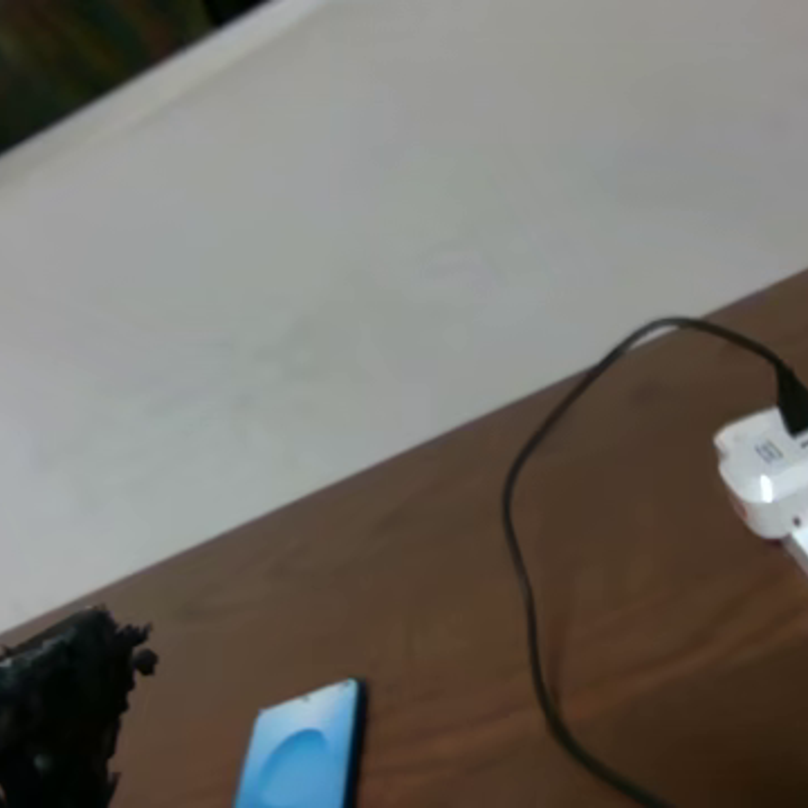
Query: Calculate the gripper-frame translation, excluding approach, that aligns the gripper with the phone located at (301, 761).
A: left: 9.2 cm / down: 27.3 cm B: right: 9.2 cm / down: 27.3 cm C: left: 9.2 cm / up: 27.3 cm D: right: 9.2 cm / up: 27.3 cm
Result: A
